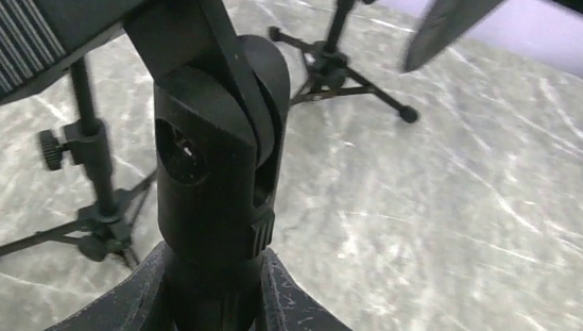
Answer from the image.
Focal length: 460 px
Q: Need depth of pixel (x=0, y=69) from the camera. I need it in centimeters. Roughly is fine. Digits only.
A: 7
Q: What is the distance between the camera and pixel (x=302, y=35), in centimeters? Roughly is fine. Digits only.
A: 58
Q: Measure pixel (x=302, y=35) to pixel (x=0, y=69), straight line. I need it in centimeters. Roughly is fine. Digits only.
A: 53
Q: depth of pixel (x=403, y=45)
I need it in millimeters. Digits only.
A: 605
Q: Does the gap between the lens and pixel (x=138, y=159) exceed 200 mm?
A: Yep.
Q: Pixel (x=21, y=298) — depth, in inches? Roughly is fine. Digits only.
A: 13
